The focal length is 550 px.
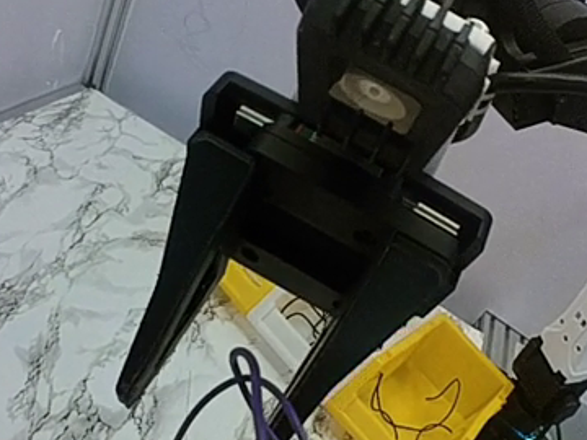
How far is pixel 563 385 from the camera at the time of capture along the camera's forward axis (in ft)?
1.643

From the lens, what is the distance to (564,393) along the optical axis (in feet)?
1.658

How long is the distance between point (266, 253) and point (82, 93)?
0.705m

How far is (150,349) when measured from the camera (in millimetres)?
148

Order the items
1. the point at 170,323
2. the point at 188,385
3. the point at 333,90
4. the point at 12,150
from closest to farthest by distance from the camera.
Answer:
the point at 333,90 → the point at 170,323 → the point at 188,385 → the point at 12,150

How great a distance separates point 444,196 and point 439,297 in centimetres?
3.2

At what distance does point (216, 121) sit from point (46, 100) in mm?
673

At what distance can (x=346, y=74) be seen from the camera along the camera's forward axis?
115mm

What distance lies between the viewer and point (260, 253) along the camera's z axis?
19.8 cm

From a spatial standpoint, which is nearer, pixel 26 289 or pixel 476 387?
pixel 26 289

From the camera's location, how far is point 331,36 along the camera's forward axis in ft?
0.336

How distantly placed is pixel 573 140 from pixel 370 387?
0.402 meters

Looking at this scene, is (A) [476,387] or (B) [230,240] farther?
(A) [476,387]

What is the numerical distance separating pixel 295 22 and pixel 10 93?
1.343 feet

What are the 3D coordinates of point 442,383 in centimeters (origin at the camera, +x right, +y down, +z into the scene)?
(17.2, 18.6, 59.6)

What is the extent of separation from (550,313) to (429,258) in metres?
0.702

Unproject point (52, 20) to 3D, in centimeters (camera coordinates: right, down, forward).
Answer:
(-33.3, -28.2, 68.7)

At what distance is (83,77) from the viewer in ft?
2.739

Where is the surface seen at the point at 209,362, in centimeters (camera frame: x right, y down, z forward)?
(-8.1, 13.8, 51.7)

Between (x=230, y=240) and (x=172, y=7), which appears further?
(x=172, y=7)

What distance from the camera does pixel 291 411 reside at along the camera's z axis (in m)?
0.151

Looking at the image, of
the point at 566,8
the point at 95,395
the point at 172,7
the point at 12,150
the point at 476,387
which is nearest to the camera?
the point at 566,8

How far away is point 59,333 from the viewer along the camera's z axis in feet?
1.531
